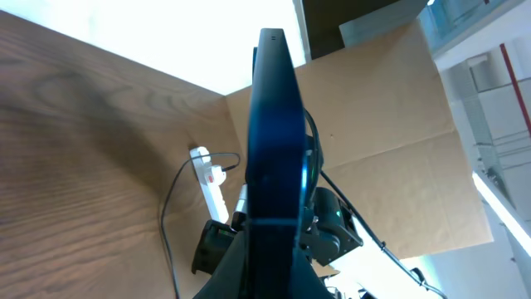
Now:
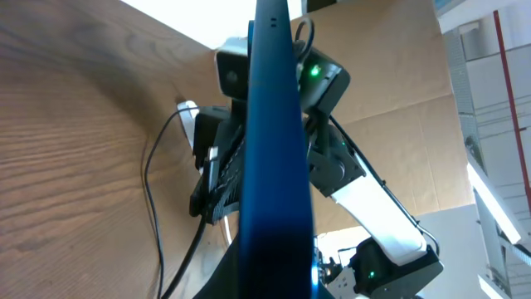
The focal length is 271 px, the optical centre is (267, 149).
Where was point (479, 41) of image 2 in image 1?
[489, 72]
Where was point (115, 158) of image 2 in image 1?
[132, 204]
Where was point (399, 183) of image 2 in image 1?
[410, 220]
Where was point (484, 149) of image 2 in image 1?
[509, 181]
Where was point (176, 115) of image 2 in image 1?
[189, 161]
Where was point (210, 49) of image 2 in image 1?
[222, 95]
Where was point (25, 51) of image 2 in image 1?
[64, 118]
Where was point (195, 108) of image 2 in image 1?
[207, 155]
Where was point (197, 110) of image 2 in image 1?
[208, 157]
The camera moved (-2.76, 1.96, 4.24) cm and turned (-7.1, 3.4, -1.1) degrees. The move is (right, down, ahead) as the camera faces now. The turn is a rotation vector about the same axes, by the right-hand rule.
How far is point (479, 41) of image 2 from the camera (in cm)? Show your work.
Match in image 1: (489, 72)
Lens distortion: small
Without the rotation = (489, 72) rotated by (7.1, -3.4, 1.1) degrees = (474, 43)
Disparity in x = 474 - 479 = -5 px, too small to triangulate
Depth ≈ 287.2 cm
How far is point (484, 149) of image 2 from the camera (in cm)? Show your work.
Match in image 1: (509, 181)
Lens distortion: small
Without the rotation = (509, 181) rotated by (7.1, -3.4, 1.1) degrees = (480, 151)
Disparity in x = 480 - 484 = -4 px, too small to triangulate
Depth ≈ 297.7 cm
